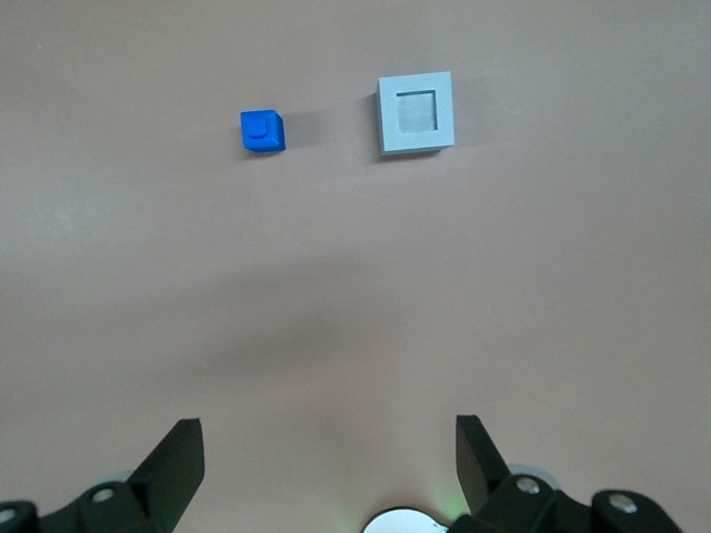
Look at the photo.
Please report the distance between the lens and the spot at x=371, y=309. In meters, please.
0.662 m
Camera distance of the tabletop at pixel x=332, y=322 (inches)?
26.2 in
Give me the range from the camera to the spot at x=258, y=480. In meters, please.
0.709 m
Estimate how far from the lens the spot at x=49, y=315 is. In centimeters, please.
66.0 cm
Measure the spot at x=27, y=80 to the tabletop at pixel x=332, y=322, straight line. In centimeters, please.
56.0 cm
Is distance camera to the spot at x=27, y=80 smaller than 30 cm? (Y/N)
N
